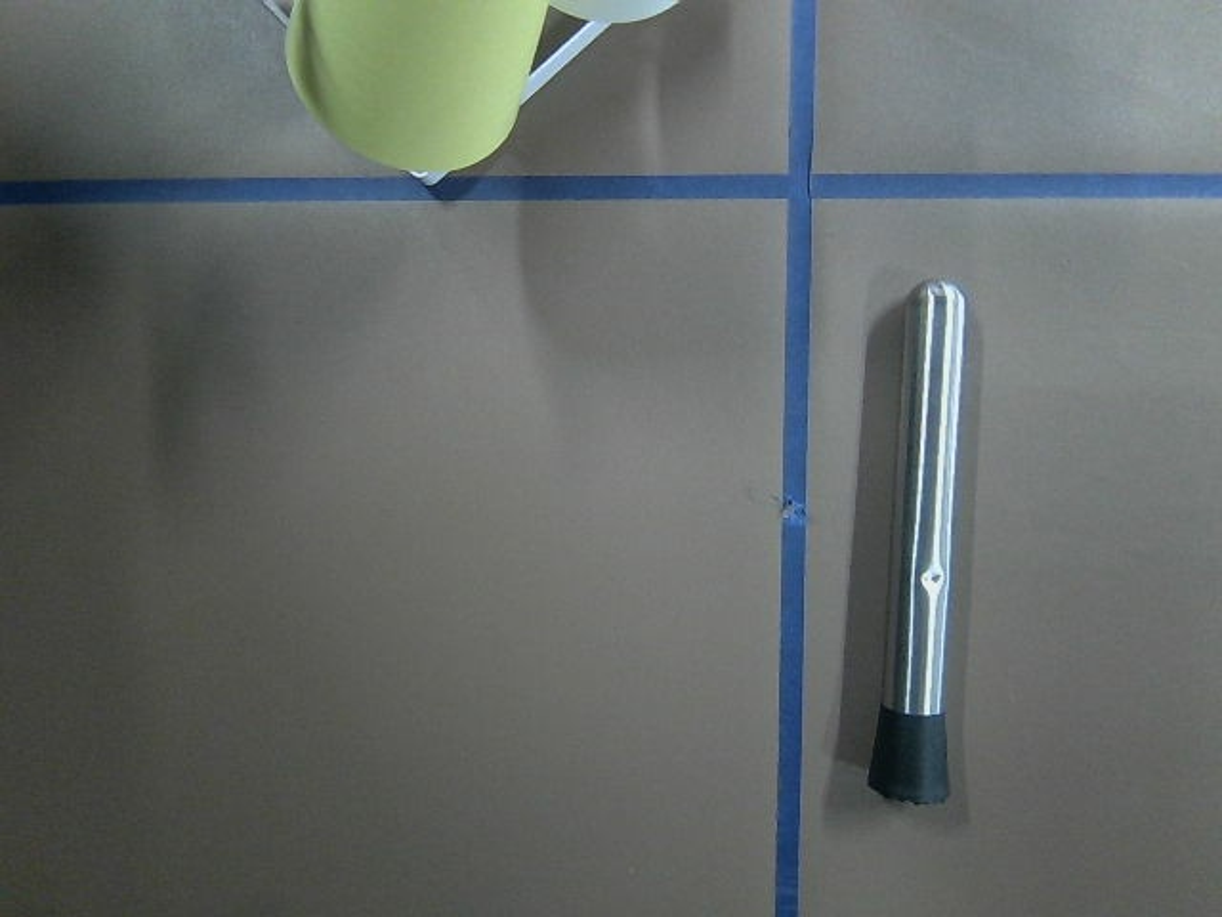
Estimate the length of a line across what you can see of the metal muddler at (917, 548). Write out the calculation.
True size ≈ 20.6 cm
Edges: (908, 801), (928, 281)
Size in the image = √((928 − 908)² + (801 − 281)²) = 520 px
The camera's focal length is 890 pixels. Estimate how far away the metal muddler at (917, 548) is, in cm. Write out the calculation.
Distance = focal length × true size ÷ size in the image = 890 × 20.6 ÷ 520 = 35.3 cm
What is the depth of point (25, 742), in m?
0.392
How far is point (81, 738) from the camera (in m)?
0.391
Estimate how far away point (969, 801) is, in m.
0.377
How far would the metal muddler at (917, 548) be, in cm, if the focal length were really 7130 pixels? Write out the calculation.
Distance = focal length × true size ÷ size in the image = 7130 × 20.6 ÷ 520 = 282.5 cm
